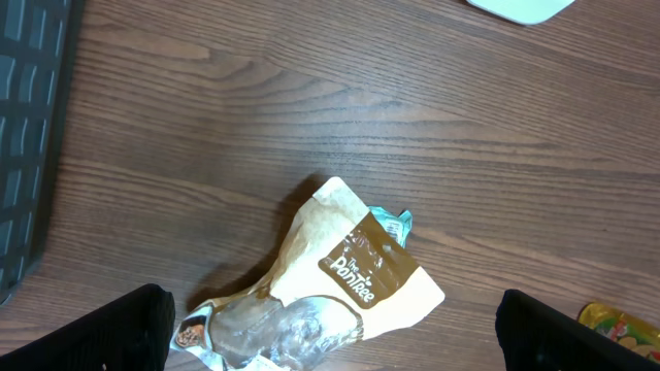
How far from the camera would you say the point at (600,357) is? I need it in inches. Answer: 2.4
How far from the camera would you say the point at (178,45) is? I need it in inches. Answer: 11.6
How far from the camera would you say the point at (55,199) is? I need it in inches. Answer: 11.7
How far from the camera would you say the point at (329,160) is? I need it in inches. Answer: 13.0
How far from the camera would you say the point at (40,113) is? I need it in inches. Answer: 9.5
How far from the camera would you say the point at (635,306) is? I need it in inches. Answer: 16.3
